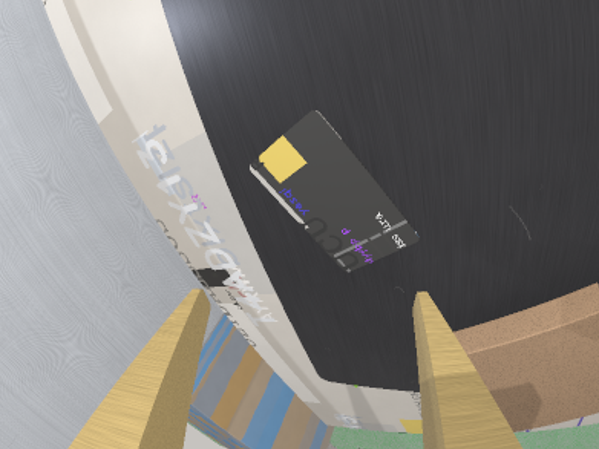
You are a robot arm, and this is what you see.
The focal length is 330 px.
Report the depth value at the box near x=547, y=360. Report lengths in cm. No need to be exact. Leave out the unit. 15
how far away is the surface at x=595, y=186 from the camera in this shot
Report lengths in cm. No need to be exact. Leave out the unit. 11
Now determine: the card near x=333, y=195 or the surface at x=544, y=40, which is farther from the camera? card near x=333, y=195
